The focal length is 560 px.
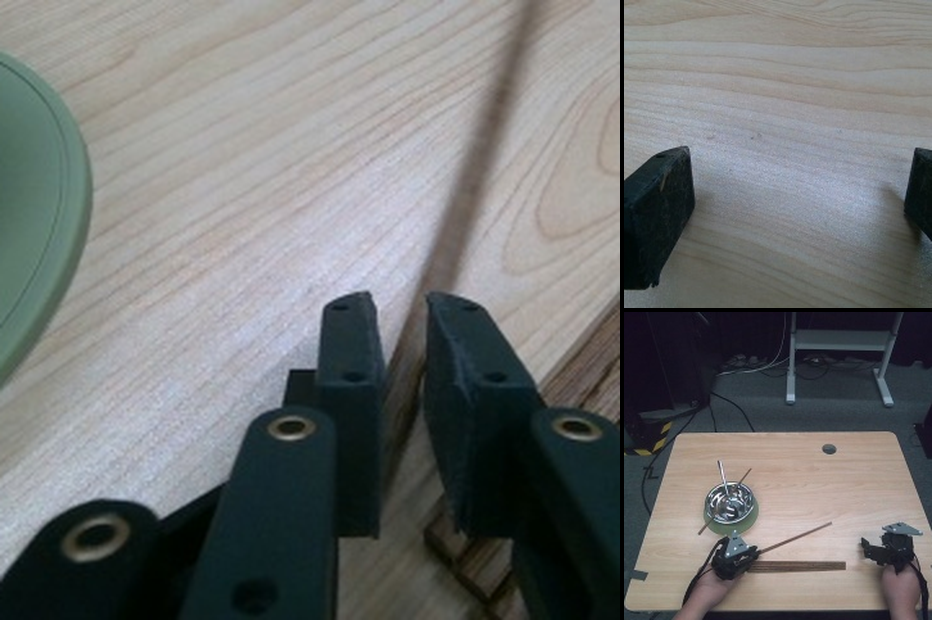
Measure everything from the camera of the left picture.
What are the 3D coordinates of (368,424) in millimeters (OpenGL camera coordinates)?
(8, -16, -79)

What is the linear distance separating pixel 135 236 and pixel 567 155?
141 mm

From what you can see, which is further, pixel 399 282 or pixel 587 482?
pixel 399 282

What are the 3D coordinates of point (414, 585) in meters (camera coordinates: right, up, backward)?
(0.021, -0.056, -0.112)

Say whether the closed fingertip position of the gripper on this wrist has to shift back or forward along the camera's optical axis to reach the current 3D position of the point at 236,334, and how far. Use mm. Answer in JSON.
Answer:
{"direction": "forward", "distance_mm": 32}

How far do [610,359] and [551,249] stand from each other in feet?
0.13

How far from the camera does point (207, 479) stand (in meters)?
0.12

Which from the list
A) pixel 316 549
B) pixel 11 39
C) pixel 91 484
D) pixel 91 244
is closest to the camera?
pixel 316 549

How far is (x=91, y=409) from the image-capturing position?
0.401 ft

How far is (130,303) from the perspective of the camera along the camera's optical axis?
145 mm

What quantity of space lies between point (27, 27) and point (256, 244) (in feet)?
0.48

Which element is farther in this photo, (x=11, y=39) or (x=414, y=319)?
(x=11, y=39)

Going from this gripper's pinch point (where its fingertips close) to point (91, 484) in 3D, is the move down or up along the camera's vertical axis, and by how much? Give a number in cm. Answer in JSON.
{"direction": "down", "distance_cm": 2.7}

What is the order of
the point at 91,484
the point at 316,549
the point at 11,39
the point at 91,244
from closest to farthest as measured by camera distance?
the point at 316,549 → the point at 91,484 → the point at 91,244 → the point at 11,39

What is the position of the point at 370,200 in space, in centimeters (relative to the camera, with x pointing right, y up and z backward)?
(1.9, 3.5, -17.6)

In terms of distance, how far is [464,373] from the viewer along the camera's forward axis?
3.17 inches

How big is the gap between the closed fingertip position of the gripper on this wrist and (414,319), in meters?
0.04

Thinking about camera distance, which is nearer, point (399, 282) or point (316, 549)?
point (316, 549)

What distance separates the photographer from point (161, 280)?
15.3cm

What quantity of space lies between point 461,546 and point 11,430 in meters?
0.09

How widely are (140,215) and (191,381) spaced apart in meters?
0.06

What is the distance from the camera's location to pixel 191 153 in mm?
187

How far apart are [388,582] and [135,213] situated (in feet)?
0.40

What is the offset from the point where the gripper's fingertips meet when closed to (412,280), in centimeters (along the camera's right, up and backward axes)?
(1.2, 1.6, -4.5)

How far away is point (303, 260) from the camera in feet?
0.53

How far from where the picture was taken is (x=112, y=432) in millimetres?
120

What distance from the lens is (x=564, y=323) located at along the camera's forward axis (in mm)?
147
